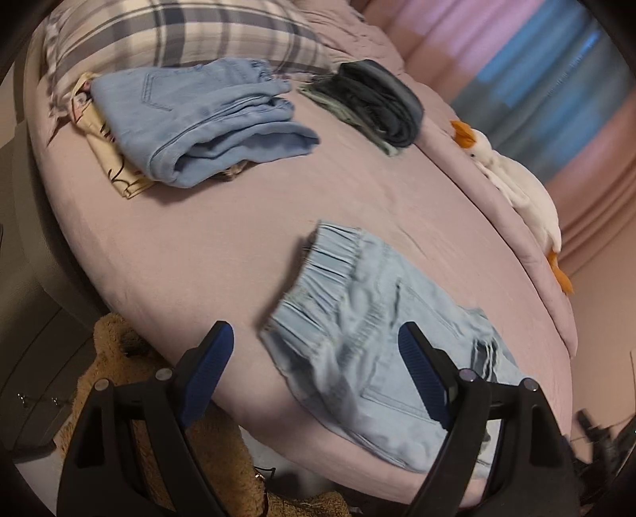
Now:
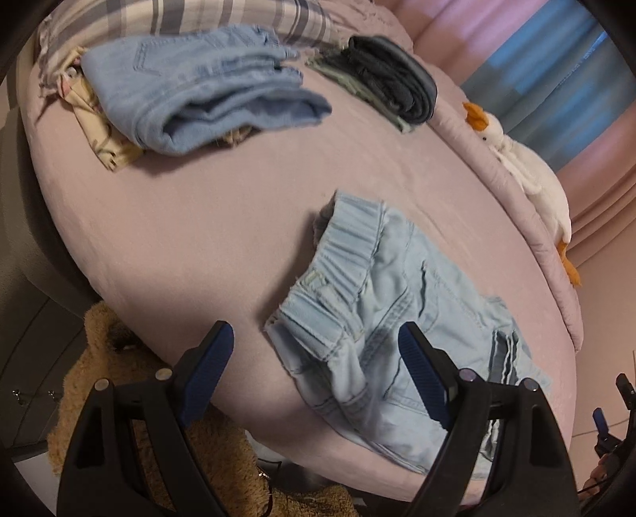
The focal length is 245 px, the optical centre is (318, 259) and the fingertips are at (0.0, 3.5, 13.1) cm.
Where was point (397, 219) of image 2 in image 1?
[372, 243]
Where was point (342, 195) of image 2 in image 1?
[324, 223]
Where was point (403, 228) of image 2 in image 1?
[378, 250]
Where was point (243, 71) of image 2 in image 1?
[240, 110]
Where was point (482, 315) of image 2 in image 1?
[459, 325]
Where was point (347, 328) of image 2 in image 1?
[326, 334]
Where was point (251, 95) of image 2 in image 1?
[247, 133]
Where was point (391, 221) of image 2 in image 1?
[366, 246]
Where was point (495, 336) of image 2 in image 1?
[475, 344]
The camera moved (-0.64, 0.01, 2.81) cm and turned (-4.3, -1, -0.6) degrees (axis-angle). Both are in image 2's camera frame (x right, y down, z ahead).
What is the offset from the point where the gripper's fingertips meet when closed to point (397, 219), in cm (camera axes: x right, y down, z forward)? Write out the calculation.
In image 1: (372, 243)
Lens distortion: too large to triangulate
Depth ~ 14.5 cm
Right of the camera ~ 4.9 cm
Down from the camera ~ -2.5 cm
Offset = (right, down, depth) - fingertips = (4.9, -2.5, 14.5) - (0.0, 3.5, 13.1) = (4.9, -6.0, 1.4) cm
Is that point where the fingertips would close? no
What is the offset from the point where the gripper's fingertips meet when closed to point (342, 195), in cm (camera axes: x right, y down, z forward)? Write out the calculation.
In image 1: (324, 223)
Lens distortion: small
Corrected for the turn = (324, 223) rotated by (4.3, 1, 0.6) degrees = (329, 204)
Disparity in x = 329 - 342 = -13 px
Pixels from centre = 329 - 318 = 11 px
Depth = (focal length * move right - pixels from centre * move ahead) / disparity = (245 * (-0.64) - 11 * 2.81) / (-13) = (-156.8 - 30.91) / (-13) = -187.71 / (-13) = 14.4 cm
Right of the camera = (x - centre x) * depth / focal length = (342 - 318) * 14.4 / 245 = 1.4 cm
Down from the camera = (y - centre y) * depth / focal length = (195 - 259) * 14.4 / 245 = -3.8 cm
Offset = (right, down, depth) - fingertips = (1.4, -3.8, 14.4) - (0.0, 3.5, 13.1) = (1.4, -7.3, 1.3) cm
Is that point where the fingertips would close? no
